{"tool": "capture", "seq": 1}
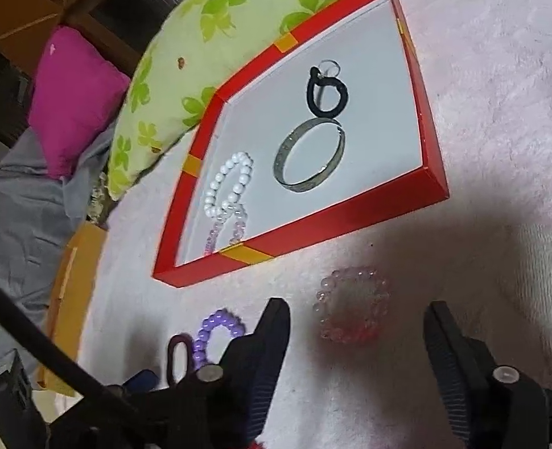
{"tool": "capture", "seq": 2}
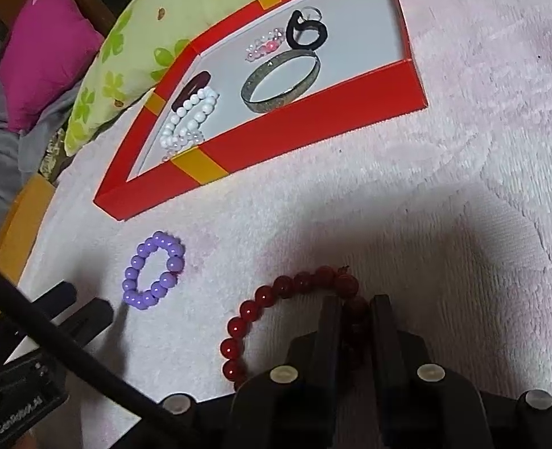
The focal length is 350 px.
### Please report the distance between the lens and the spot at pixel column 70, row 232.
38.9 cm.

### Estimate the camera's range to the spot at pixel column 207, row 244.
19.6 cm.

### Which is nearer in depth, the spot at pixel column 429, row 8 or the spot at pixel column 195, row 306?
The spot at pixel column 195, row 306.

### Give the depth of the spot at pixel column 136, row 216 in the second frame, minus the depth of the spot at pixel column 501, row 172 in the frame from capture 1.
12.8 cm.

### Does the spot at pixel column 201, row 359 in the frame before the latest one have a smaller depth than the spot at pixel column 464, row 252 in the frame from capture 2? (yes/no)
No.

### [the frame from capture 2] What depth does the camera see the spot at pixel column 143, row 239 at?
24.9 cm.

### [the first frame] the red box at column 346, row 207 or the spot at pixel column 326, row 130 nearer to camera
The red box at column 346, row 207.

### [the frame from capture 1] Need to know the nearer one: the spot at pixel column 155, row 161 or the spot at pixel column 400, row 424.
The spot at pixel column 400, row 424.

